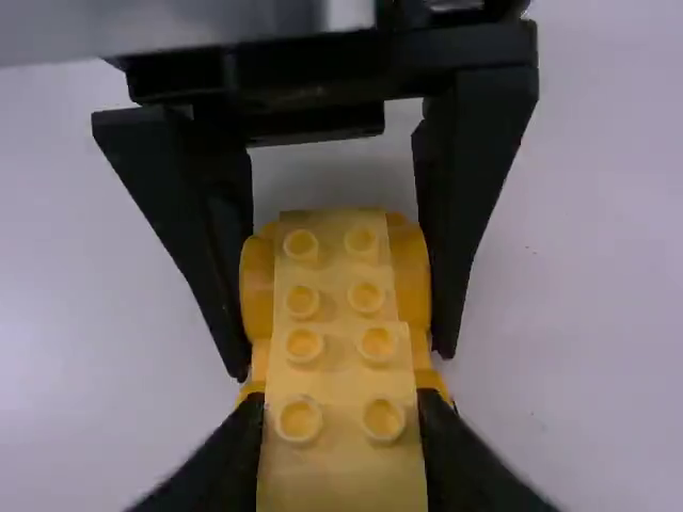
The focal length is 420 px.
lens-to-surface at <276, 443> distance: 8 cm
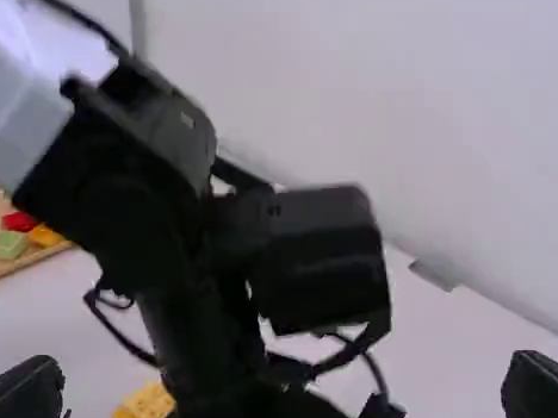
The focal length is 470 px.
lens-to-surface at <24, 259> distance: 57 cm
